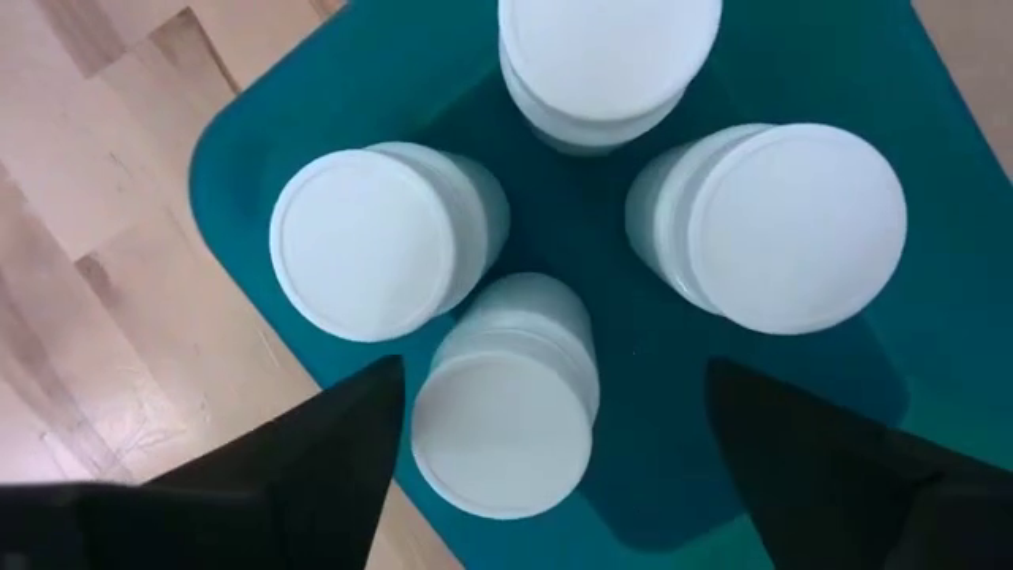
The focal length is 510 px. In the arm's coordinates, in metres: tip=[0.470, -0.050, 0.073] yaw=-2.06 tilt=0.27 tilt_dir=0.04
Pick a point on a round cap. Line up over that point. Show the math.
Round cap: pixel (360, 220)
Where the gripper would land: (558, 379)
Offset right in the picture ≈ -0.034 m
Offset up in the picture ≈ 0.033 m
Picture right, in the arm's axes = (cos(yaw), sin(yaw)) = (cos(-2.06), sin(-2.06)) = (-0.470, -0.883)
Picture up, in the arm's axes = (-sin(yaw), cos(yaw)) = (0.883, -0.470)
Move = offset right × picture right + offset up × picture up = -0.034 × (-0.470, -0.883) + 0.033 × (0.883, -0.470) = (0.045, 0.015) m
Target = tip + move = (0.470, -0.050) + (0.045, 0.015) = (0.515, -0.035) m
Distance to move = √(0.045² + 0.015²) = 0.047 m
Already lined up (within 0.02 m)? 0.047 ≥ 0.02, so no
